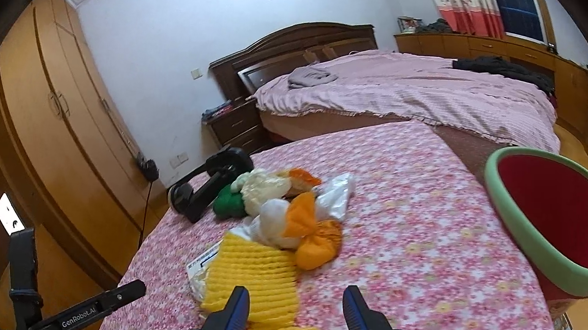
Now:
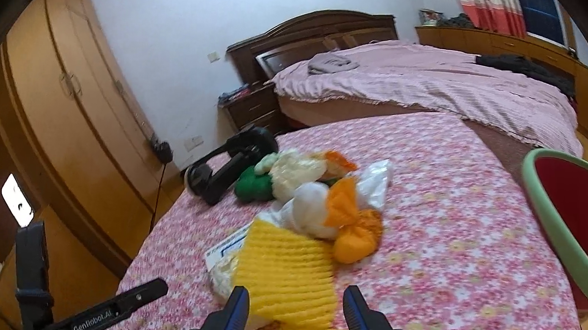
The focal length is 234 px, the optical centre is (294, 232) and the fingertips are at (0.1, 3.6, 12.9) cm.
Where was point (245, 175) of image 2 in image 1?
[222, 193]
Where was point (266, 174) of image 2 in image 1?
[239, 192]
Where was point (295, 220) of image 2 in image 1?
[261, 233]
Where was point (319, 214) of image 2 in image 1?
[280, 226]
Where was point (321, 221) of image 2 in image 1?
[281, 233]
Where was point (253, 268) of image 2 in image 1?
[223, 275]
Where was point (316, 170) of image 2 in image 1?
[282, 187]
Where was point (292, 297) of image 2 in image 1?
[256, 299]
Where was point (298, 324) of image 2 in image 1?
[262, 322]
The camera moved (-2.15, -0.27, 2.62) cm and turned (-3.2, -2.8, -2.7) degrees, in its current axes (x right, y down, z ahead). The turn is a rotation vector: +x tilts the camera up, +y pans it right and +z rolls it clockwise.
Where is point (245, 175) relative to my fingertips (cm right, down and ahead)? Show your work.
Same point in image 1: (222, 193)
Lens distortion: small
Corrected for the turn = (222, 193) rotated by (3.2, 2.8, 2.7) degrees = (236, 177)
Parallax in x = 236 − 245 = -9 px, too small to triangulate
Estimated depth ≈ 33.8 cm
Right of the camera ≈ -7.4 cm
Down from the camera ≈ -8.6 cm
From the fingertips = (right, down, depth) − fingertips = (-7.4, -8.6, 33.8) − (0.1, 3.6, 12.9) = (-7.5, -12.2, 20.9) cm
Between the fingers? no
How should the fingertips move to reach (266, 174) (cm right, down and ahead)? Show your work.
Same point in image 1: (239, 192)
Lens distortion: small
Corrected for the turn = (239, 192) rotated by (3.2, 2.8, 2.7) degrees = (253, 177)
Parallax in x = 253 − 266 = -13 px
Pixels from centre = 253 − 294 = -41 px
Depth = (focal length × move right − pixels from centre × move ahead) / parallax = (234 × (-2.15) − (-41) × 2.62) / (-13) = (-503.1 − (-107.42)) / (-13) = -395.68 / (-13) = 30.4 cm
Right of the camera ≈ -3.8 cm
Down from the camera ≈ -7.8 cm
From the fingertips = (right, down, depth) − fingertips = (-3.8, -7.8, 30.4) − (0.1, 3.6, 12.9) = (-3.9, -11.4, 17.5) cm
Between the fingers? no
